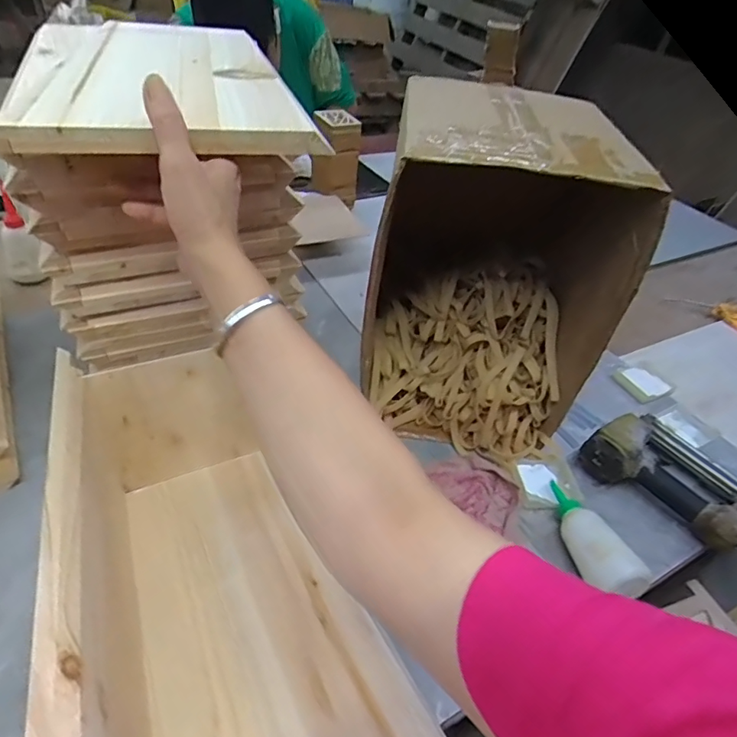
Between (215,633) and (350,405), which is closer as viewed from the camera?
(350,405)

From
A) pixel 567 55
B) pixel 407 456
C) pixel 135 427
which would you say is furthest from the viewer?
pixel 567 55

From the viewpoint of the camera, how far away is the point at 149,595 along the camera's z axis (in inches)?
19.74

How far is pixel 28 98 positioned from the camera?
386mm

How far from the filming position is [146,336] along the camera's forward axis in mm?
554

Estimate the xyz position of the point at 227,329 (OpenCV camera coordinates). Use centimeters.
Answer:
(-10.2, -2.9, 36.4)

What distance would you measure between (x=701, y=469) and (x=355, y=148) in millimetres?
881

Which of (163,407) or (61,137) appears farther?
(163,407)

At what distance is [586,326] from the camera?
0.620m

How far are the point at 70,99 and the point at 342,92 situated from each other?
1.061 m

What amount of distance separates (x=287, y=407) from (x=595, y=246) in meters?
0.436

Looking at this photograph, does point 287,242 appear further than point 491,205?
No

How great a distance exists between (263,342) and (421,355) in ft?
1.368

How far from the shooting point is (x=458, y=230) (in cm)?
72.3

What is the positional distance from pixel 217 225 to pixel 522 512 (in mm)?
492

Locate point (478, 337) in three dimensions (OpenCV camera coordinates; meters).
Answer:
(0.153, -0.043, 0.697)

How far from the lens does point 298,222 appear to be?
1.097 m

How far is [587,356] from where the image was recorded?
60.1 cm

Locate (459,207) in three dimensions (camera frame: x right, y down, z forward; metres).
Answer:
(0.124, -0.221, 0.687)

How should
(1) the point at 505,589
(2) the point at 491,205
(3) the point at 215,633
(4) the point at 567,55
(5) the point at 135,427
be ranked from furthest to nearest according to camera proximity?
(4) the point at 567,55
(2) the point at 491,205
(5) the point at 135,427
(3) the point at 215,633
(1) the point at 505,589

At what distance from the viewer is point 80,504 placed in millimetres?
364

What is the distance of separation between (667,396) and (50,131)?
86.2cm

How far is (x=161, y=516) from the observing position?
0.561 metres
